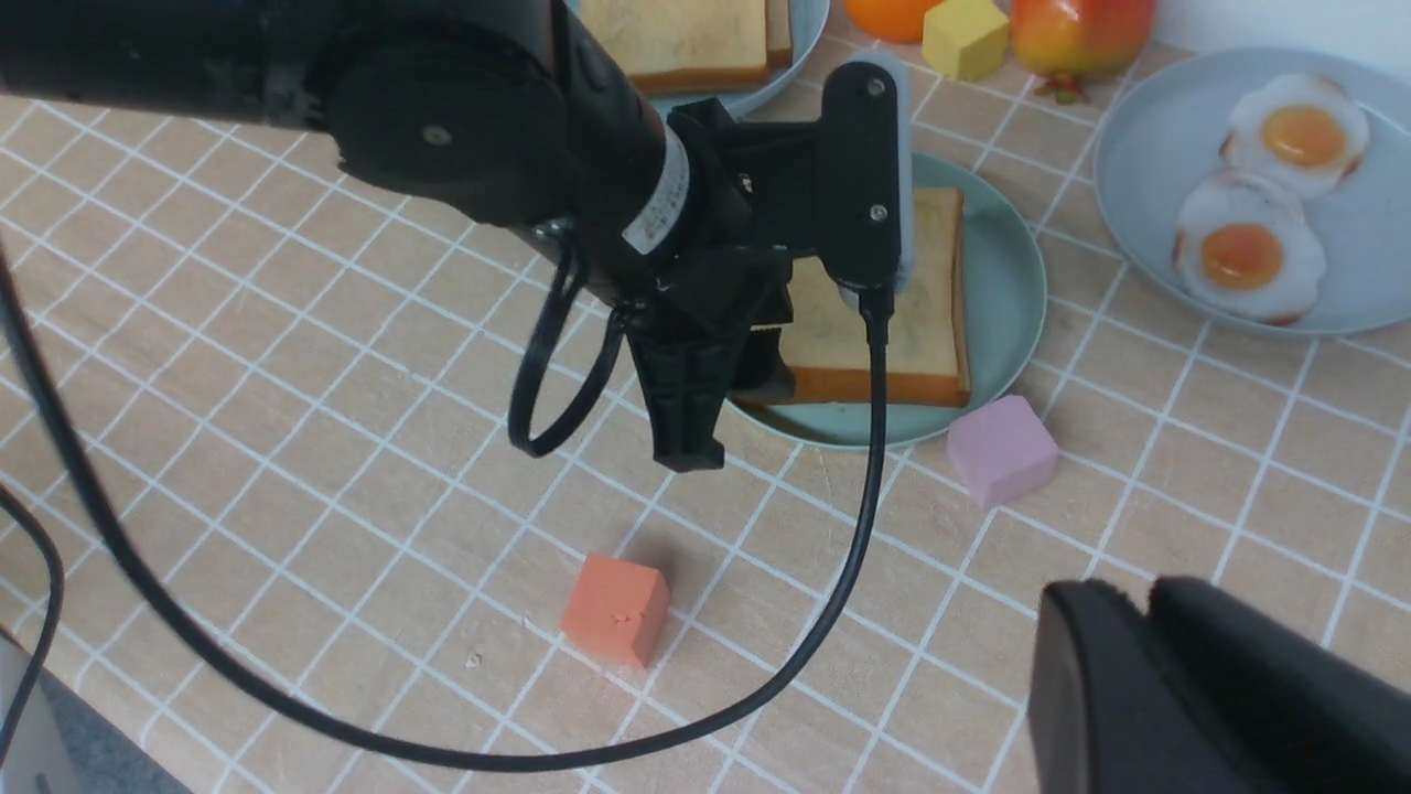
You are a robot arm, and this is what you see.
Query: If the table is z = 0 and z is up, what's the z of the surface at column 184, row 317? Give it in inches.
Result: It's 0 inches up.
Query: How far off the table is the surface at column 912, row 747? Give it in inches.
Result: Its height is 0 inches.
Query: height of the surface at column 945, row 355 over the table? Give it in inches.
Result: Its height is 2 inches.
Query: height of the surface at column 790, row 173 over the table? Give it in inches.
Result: Its height is 7 inches.
